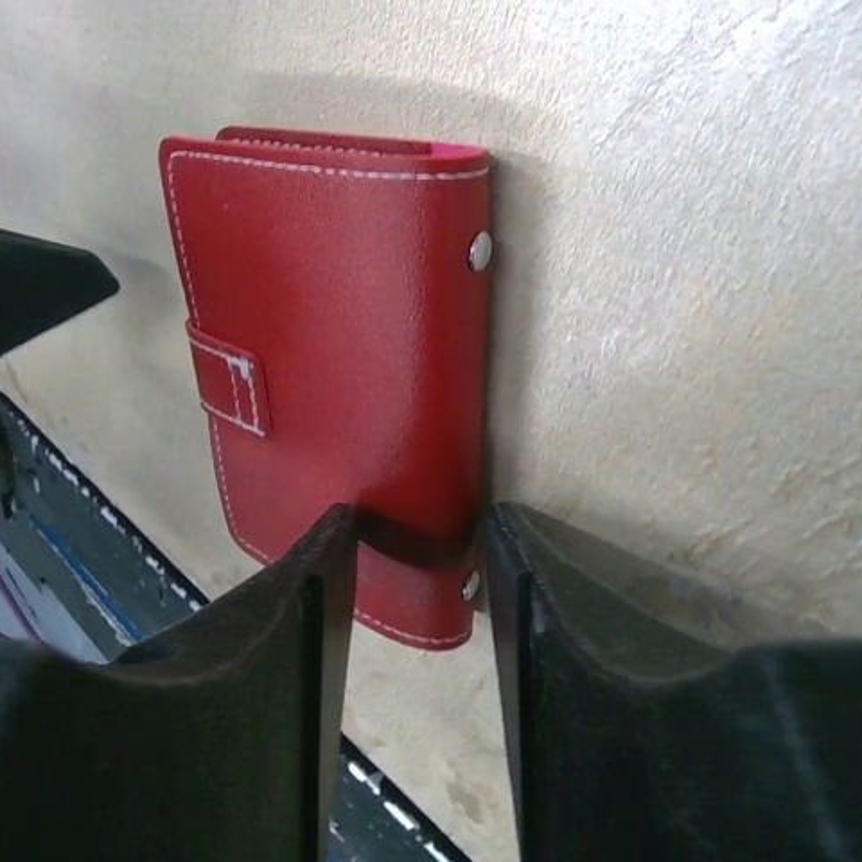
Q1. Depth reading at the small red folding card holder at <333, 252>?
A1. 12.7 cm

Q2. Exercise: find the lateral displacement from the fingertips to the small red folding card holder at <333, 252>.
A2. 1.6 cm left

